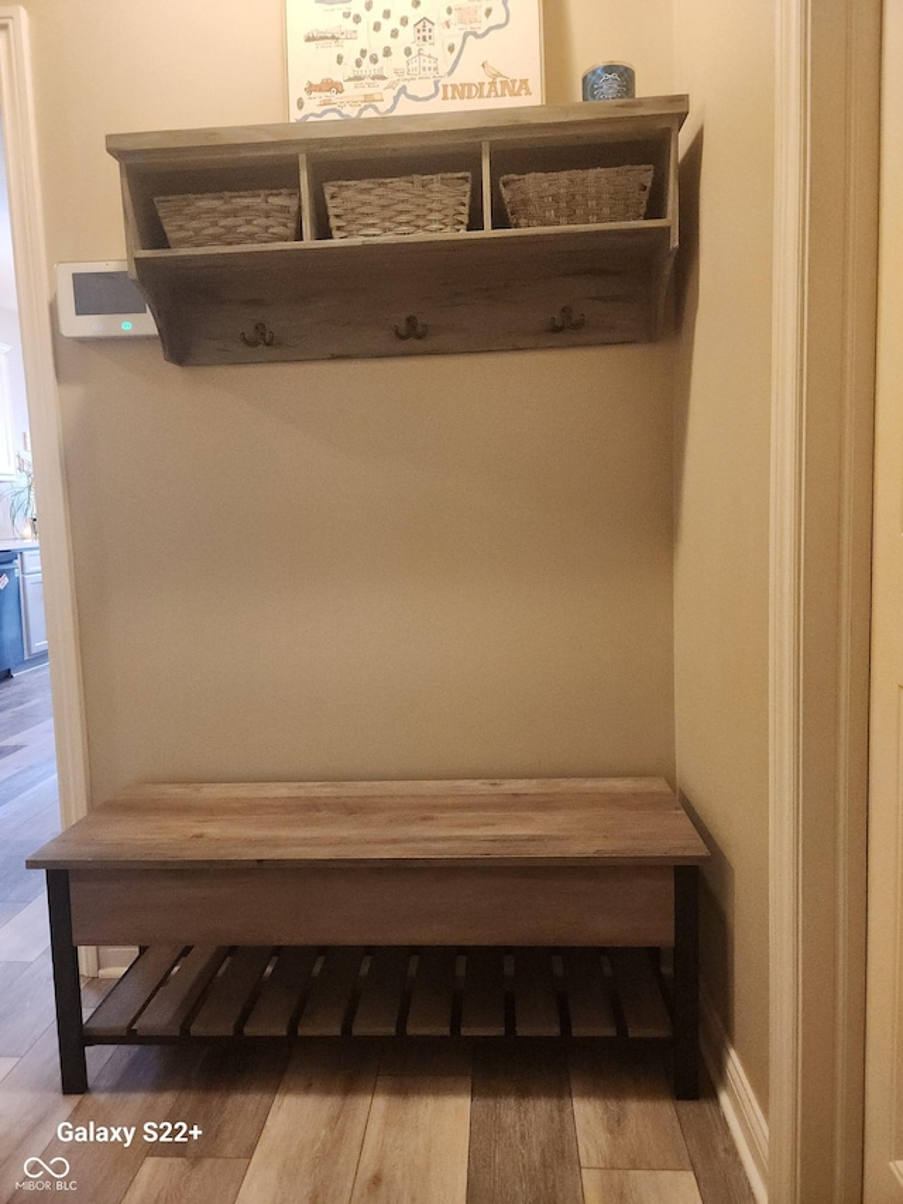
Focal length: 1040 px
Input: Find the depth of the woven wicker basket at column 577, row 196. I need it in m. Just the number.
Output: 2.06
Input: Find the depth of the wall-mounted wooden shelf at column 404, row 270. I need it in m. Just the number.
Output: 2.25
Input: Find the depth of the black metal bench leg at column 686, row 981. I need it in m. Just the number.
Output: 1.98
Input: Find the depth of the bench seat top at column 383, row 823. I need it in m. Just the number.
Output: 2.12
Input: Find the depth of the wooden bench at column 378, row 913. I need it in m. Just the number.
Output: 2.02
